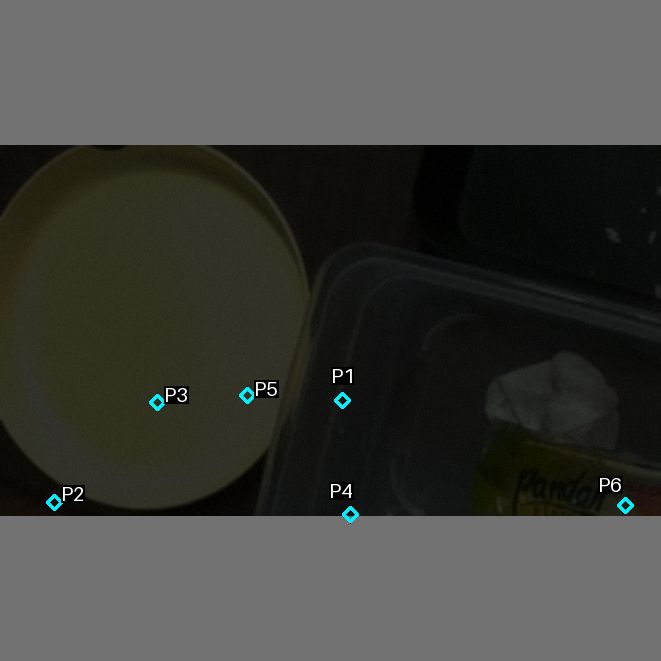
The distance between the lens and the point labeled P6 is 31 cm.
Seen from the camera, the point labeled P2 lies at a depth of 47 cm.
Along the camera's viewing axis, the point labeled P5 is 42 cm out.
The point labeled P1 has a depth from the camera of 33 cm.
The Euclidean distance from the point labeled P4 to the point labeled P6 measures 13 cm.
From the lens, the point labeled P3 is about 44 cm away.
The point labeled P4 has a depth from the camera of 37 cm.
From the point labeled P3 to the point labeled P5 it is 5 cm.
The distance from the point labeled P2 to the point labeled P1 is 22 cm.
